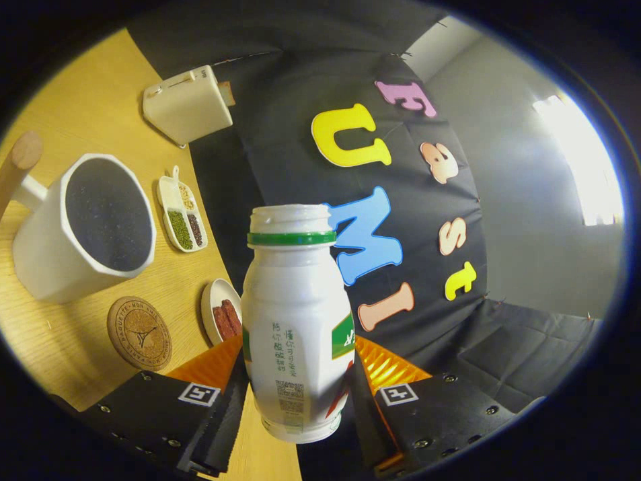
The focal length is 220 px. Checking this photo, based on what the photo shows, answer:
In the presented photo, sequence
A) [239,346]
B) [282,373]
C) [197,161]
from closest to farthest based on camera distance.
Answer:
[282,373], [239,346], [197,161]

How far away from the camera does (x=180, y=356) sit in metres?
0.192

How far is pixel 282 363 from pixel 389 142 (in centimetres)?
99.1

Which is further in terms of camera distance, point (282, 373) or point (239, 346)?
point (239, 346)

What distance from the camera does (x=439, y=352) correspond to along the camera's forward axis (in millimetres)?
729

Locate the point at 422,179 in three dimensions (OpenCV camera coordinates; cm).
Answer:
(45.6, -31.3, 87.8)

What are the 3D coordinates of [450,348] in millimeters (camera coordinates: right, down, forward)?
(572, 516, 710)

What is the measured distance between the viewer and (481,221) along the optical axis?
3.234 ft

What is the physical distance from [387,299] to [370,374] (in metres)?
0.840

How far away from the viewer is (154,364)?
5.33 inches

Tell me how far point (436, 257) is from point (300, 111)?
93.0cm

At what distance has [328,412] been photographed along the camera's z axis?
3.63 inches

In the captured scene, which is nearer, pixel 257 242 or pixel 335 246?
pixel 257 242

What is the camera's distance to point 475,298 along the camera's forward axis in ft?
3.231

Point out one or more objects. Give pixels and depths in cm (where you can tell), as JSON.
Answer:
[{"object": "light wooden desk", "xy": [68, 85]}, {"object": "round cork coaster", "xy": [139, 334], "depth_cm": 14.2}]

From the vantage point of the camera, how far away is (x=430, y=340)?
33.70 inches

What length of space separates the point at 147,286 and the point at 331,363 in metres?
0.254

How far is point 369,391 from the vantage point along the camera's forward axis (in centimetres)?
7.3
